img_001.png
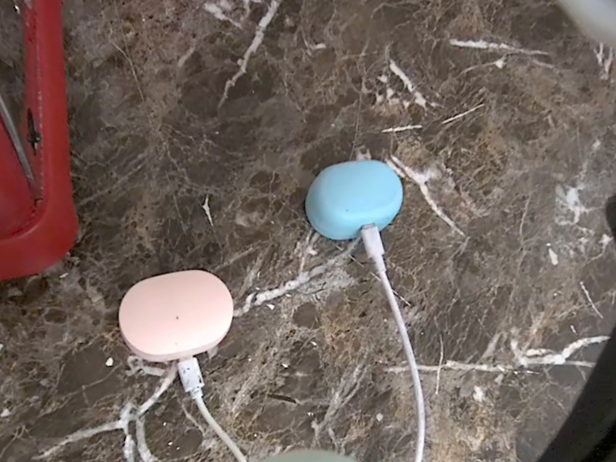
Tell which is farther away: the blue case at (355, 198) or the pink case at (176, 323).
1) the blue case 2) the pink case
1
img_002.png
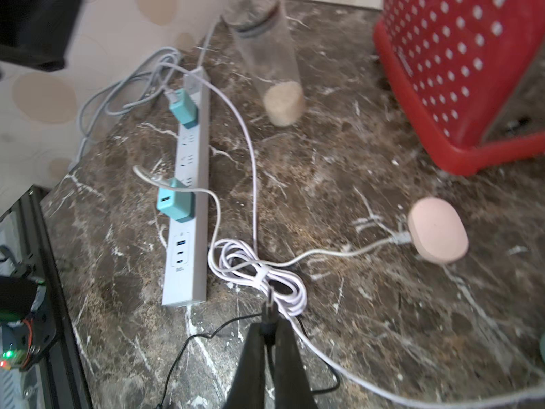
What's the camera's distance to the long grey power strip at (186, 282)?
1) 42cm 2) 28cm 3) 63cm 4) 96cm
2
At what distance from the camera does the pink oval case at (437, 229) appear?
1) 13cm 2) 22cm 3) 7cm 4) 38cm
2
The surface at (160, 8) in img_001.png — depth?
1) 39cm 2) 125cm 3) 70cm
1
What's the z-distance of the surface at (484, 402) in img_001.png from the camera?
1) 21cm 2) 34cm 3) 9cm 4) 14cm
2
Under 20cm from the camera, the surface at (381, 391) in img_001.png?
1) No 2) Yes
1
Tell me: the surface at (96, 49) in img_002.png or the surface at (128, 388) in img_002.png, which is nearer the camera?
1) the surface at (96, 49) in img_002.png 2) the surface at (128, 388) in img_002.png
2
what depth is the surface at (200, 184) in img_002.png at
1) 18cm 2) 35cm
2
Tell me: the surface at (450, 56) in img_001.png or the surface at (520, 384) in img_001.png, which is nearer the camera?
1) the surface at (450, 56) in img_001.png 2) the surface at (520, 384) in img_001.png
2
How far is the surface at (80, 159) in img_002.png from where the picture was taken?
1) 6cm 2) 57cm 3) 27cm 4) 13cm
2
